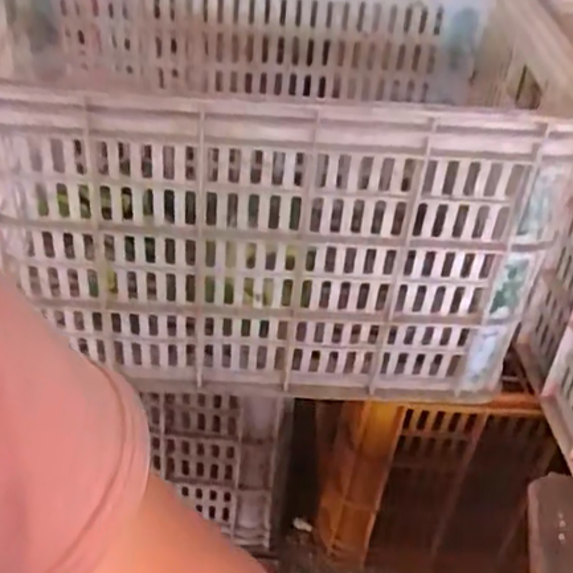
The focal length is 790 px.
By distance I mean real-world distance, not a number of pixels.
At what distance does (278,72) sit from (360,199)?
340 mm

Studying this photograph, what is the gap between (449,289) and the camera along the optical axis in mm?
677

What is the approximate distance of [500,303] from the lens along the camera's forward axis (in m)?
0.69

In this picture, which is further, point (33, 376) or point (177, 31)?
point (177, 31)

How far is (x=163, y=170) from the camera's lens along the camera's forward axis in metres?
0.60

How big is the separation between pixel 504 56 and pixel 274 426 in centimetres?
42.8

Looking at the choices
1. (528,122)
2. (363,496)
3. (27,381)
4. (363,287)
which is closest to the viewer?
(27,381)

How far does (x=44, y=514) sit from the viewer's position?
228mm

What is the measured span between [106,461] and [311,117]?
0.37 m

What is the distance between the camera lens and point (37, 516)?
227mm

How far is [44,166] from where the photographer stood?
1.940 feet

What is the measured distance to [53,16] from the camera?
2.821ft

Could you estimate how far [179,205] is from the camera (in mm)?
620

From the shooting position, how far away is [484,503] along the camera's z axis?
3.057 ft

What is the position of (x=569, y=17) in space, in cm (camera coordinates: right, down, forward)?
(29.7, -27.7, 89.8)

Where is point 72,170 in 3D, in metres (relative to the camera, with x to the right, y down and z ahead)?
(-0.158, -0.083, 0.593)

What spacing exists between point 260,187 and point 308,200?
3.9cm

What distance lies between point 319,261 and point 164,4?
0.38m

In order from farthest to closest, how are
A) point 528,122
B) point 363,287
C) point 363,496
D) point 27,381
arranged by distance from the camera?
1. point 363,496
2. point 363,287
3. point 528,122
4. point 27,381

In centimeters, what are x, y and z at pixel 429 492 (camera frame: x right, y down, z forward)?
(16.1, 23.3, 86.9)

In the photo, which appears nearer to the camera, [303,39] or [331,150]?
[331,150]

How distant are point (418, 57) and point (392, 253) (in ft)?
1.10

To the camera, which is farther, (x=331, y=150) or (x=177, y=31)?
(x=177, y=31)
